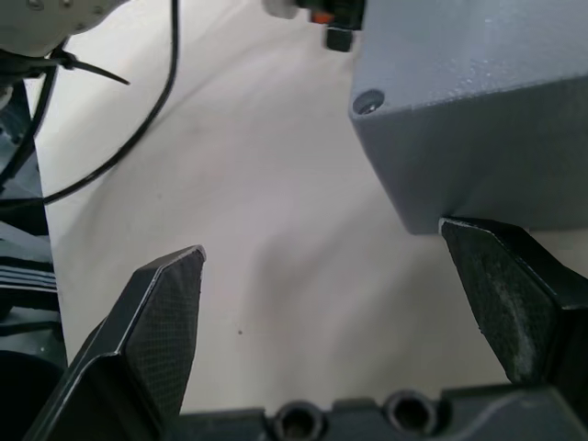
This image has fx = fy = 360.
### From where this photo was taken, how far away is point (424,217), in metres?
Its depth is about 0.107 m.

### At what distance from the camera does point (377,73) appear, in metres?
The depth is 0.081 m.

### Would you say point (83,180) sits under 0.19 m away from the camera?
no

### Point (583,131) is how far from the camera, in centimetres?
The depth is 6.9 cm.

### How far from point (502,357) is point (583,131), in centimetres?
That's roughly 4.9 cm.

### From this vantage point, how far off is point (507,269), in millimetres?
Somewhere near 72 mm.

